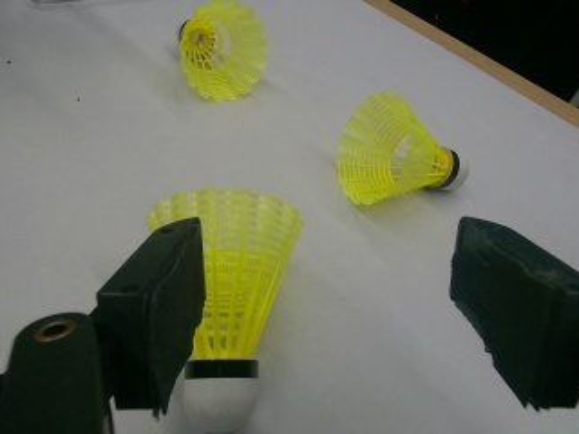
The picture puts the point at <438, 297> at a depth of 0.20 metres.
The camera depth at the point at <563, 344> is 0.07 metres.
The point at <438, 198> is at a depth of 0.26 metres.
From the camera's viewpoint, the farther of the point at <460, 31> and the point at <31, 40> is the point at <460, 31>.
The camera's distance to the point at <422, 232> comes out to 0.23 metres.
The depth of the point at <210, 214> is 0.14 metres.
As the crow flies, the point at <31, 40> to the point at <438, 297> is 0.33 metres.
